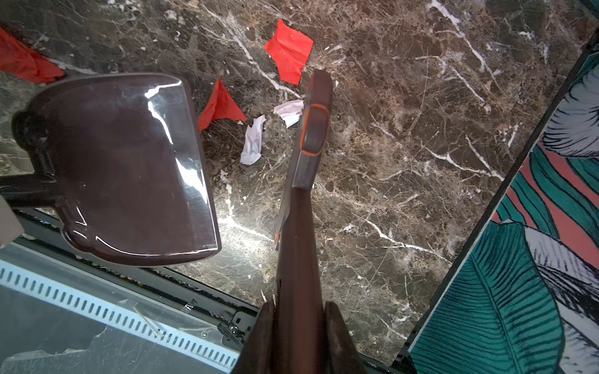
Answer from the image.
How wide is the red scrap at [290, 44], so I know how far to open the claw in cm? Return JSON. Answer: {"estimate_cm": 6.2}
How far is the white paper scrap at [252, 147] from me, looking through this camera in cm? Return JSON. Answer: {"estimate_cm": 33.6}
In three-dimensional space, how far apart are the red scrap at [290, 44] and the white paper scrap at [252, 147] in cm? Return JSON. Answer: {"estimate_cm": 15.4}
